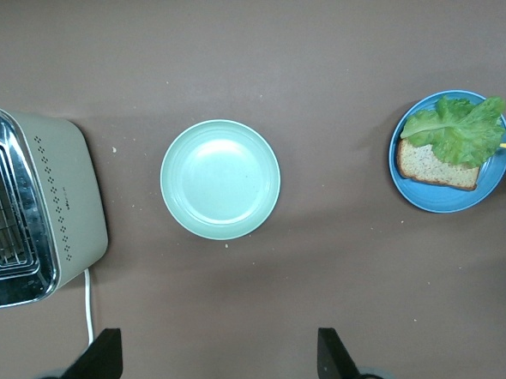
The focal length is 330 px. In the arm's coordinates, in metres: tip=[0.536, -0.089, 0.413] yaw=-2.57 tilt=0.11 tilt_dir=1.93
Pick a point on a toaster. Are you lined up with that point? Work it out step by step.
Toaster: pixel (32, 186)
Going straight down, the gripper lands at: (241, 197)
Offset right in the picture ~ -0.247 m
Offset up in the picture ~ 0.046 m
Picture right, in the arm's axes = (cos(yaw), sin(yaw)) = (cos(-2.57), sin(-2.57)) = (-0.841, -0.541)
Picture up, in the arm's axes = (-sin(yaw), cos(yaw)) = (0.541, -0.841)
Move = offset right * picture right + offset up * picture up = -0.247 * (-0.841, -0.541) + 0.046 * (0.541, -0.841) = (0.233, 0.095) m
Target = tip + move = (0.536, -0.089) + (0.233, 0.095) = (0.769, 0.006) m
Length of the move = sqrt(0.233**2 + 0.095**2) = 0.252 m
Lined up (within 0.02 m)? 0.252 >= 0.02, so no
